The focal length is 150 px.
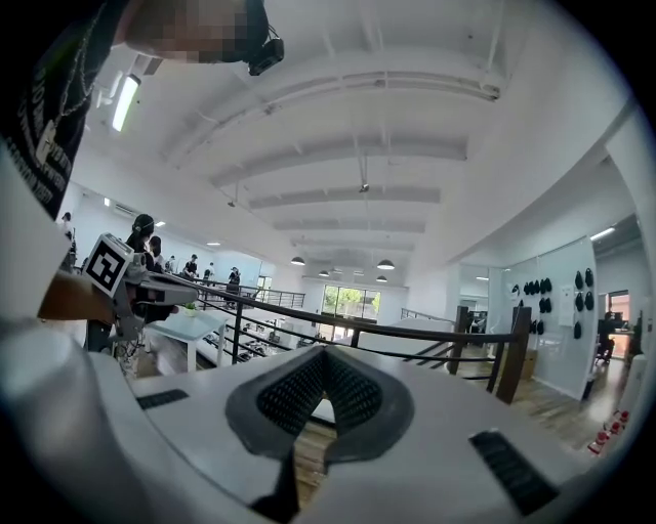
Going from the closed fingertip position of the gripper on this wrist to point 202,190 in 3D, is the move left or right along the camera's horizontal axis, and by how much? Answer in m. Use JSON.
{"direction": "left", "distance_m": 3.590}

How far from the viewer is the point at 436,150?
71.99 inches

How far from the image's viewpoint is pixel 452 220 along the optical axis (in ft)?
8.219

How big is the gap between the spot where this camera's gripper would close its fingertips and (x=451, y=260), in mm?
3599

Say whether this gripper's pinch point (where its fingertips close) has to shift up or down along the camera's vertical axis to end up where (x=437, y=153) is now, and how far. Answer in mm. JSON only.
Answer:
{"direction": "up", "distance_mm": 1854}

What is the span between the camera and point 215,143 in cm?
214.0

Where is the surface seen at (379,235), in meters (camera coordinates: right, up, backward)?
(1.897, 1.128, -5.476)

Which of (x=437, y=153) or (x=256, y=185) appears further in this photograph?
(x=256, y=185)

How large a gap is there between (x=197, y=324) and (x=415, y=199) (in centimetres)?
438.1

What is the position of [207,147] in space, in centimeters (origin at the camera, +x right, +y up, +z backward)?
(-241.7, 239.4, -219.7)

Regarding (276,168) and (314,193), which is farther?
(314,193)

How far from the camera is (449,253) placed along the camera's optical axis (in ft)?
8.749

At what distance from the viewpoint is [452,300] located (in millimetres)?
2987

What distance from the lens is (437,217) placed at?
330.5 centimetres

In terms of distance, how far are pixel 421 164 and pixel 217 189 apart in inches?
197.83

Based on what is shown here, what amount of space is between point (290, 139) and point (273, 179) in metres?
1.404

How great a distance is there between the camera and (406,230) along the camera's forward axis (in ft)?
14.904

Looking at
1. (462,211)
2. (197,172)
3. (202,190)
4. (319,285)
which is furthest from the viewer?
(319,285)

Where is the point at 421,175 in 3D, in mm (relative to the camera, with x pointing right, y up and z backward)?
(1893, 1844, -2597)

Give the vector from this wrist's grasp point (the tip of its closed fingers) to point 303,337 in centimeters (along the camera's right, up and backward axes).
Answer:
(-22.3, -62.5, -130.3)

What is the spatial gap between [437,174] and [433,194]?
2.319 ft

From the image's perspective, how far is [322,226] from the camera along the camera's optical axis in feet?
17.556

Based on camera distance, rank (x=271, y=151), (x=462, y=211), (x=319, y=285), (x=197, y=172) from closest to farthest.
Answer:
(x=462, y=211)
(x=271, y=151)
(x=197, y=172)
(x=319, y=285)

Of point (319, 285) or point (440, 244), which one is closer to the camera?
point (440, 244)

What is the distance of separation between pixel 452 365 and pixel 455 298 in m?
1.665

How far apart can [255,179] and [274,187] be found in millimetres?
528

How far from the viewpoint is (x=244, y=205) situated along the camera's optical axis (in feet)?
15.246
